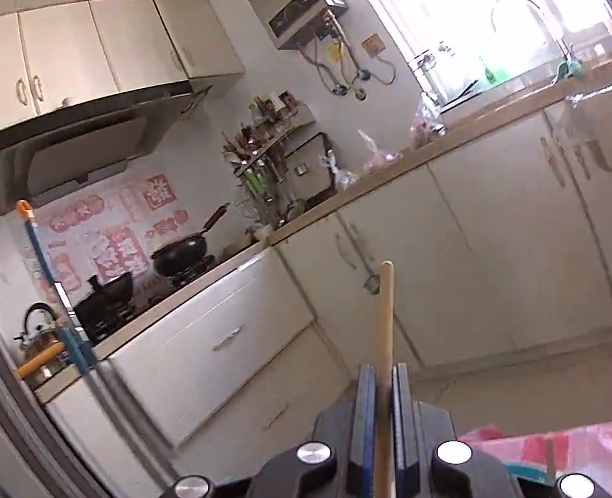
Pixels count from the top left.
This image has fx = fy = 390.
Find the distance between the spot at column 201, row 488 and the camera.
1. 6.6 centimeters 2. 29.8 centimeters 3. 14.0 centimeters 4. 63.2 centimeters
1
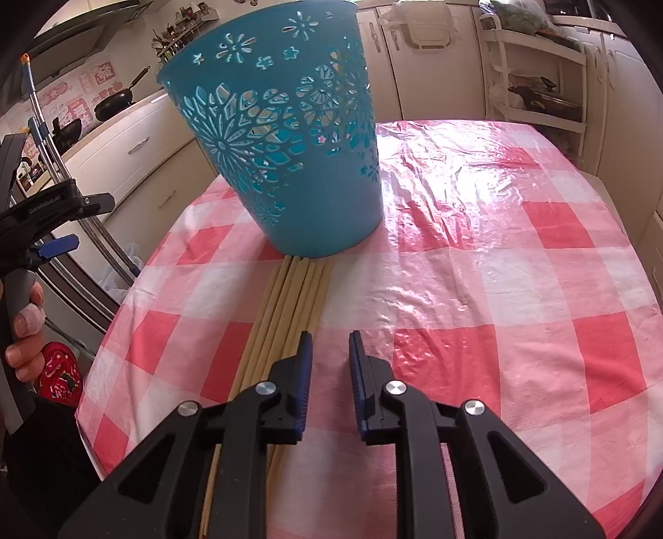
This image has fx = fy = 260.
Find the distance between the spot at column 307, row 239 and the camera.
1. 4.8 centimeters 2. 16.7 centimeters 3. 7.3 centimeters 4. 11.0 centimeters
2
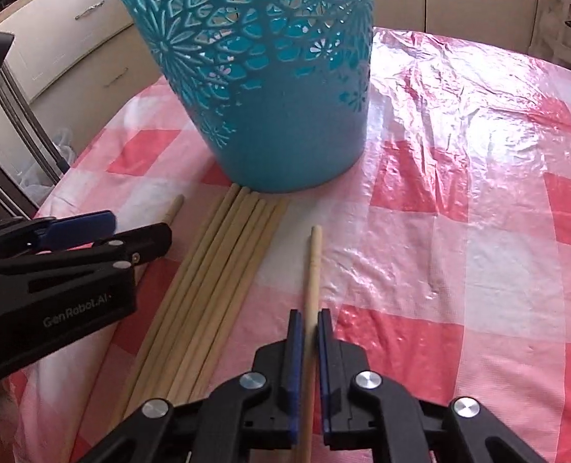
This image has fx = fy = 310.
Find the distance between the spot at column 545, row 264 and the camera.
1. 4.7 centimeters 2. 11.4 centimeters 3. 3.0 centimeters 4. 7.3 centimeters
2
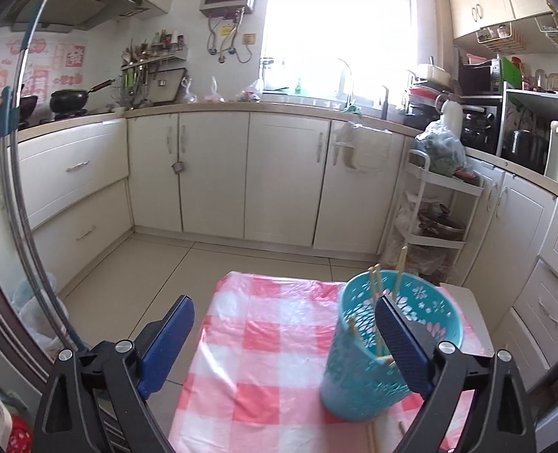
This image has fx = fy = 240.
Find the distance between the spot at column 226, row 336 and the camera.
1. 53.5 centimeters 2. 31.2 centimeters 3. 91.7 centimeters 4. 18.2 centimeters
2
